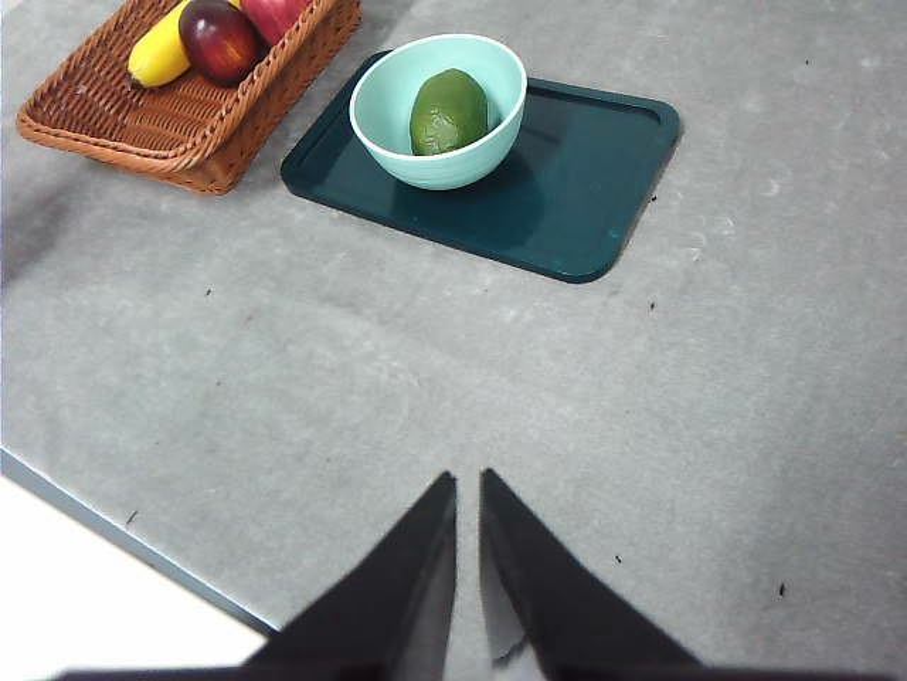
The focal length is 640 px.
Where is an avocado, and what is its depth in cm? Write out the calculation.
Pixel: (448, 109)
Edge pixels: (412, 113), (487, 110)
Apparent size = √((487 − 412)² + (113 − 110)²) = 75 px
Physical size ≈ 5.1 cm
Distance from the camera = focal length × physical size ÷ apparent size = 640 × 5.1 ÷ 75 = 43.5 cm
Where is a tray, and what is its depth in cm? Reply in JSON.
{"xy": [595, 183], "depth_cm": 44.2}
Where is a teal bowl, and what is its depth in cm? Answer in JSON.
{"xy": [432, 163], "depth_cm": 40.6}
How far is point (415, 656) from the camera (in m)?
0.080
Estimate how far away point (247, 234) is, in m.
0.475
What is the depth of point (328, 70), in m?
0.565
